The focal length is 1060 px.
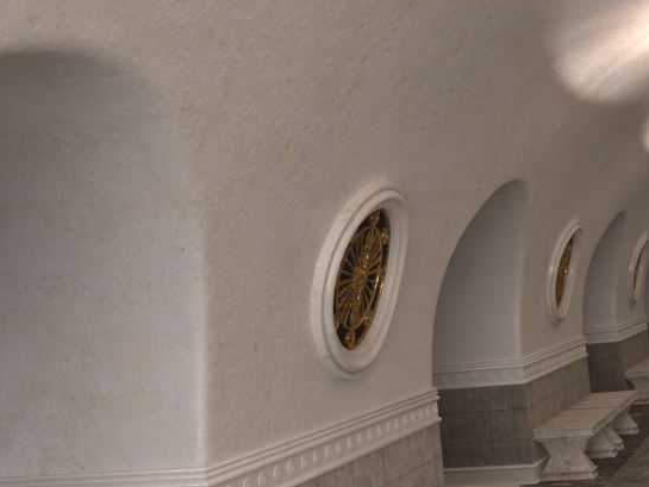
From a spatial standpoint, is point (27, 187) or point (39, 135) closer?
point (39, 135)

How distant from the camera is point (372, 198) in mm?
6258

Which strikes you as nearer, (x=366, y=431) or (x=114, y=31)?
(x=114, y=31)

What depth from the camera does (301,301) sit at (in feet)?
19.5

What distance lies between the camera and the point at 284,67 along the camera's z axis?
480 cm

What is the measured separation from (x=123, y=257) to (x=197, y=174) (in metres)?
0.66

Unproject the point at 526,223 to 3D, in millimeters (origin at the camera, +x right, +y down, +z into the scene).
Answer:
(1946, -190, 10054)

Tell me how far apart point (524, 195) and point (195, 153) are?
5646 millimetres

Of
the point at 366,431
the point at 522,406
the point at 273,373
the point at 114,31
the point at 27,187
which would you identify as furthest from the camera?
the point at 522,406

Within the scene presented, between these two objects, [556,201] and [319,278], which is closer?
[319,278]

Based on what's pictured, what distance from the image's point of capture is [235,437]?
5.34 meters

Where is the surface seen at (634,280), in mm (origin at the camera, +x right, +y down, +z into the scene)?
(5255, 642, 17628)

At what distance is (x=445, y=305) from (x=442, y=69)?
492 cm

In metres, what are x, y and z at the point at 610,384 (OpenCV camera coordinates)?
(4.37, 2.16, 16.01)

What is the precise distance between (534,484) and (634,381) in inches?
241

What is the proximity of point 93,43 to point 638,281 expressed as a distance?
50.9 ft

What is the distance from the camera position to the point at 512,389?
10554 mm

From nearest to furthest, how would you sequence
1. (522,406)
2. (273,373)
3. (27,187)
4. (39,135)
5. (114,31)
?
(114,31)
(39,135)
(27,187)
(273,373)
(522,406)

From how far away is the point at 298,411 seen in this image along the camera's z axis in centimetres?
598

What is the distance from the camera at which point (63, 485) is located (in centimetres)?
538

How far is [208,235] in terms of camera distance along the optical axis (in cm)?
489

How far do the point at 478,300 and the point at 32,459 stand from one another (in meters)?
6.00

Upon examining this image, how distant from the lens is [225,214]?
4.97 meters
